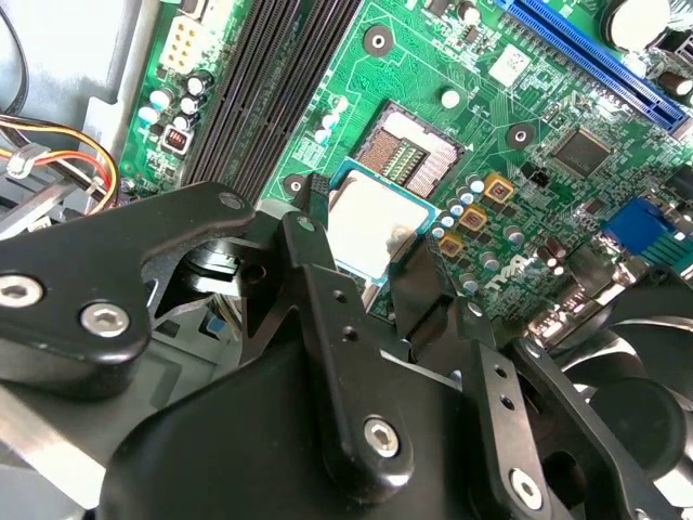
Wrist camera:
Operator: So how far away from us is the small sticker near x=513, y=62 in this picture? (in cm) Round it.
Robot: 17 cm
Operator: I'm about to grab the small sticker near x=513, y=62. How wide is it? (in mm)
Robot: 11 mm
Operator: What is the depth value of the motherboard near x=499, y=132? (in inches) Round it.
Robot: 7 in
